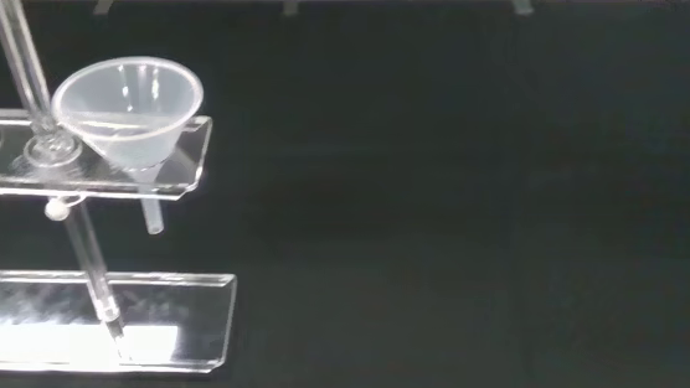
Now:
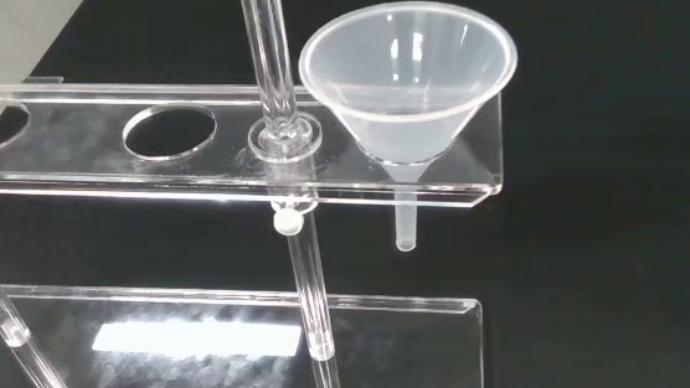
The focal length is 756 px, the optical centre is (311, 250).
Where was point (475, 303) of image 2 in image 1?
[233, 277]
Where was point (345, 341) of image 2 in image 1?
[128, 306]
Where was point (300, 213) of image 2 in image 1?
[69, 204]
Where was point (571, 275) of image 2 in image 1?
[306, 255]
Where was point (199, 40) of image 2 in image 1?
hidden
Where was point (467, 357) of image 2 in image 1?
[221, 316]
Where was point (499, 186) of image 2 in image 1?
[194, 185]
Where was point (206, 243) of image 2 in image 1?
[24, 234]
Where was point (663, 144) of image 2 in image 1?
[389, 158]
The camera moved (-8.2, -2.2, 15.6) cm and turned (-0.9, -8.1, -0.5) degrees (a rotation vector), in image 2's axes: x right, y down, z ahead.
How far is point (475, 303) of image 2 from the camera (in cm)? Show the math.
Same point in image 1: (233, 277)
Lens distortion: small
With the camera's turn undone = (233, 277) rotated by (0.9, 8.1, 0.5) degrees = (340, 265)
Shift in x = 340 - 475 = -135 px
Pixels from centre = 340 - 311 = 29 px
Depth = (focal length * move right - pixels from centre * move ahead) / shift = (756 * (-8.2) - 29 * 15.6) / (-135) = (-6199.2 - 452.4) / (-135) = -6651.6 / (-135) = 49.3 cm
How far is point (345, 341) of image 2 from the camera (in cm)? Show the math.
Same point in image 1: (128, 306)
Lens distortion: small
With the camera's turn undone = (128, 306) rotated by (0.9, 8.1, 0.5) degrees = (238, 292)
Shift in x = 238 - 345 = -107 px
Pixels from centre = 238 - 311 = -73 px
Depth = (focal length * move right - pixels from centre * move ahead) / shift = (756 * (-8.2) - (-73) * 15.6) / (-107) = (-6199.2 - (-1138.8)) / (-107) = -5060.4 / (-107) = 47.3 cm
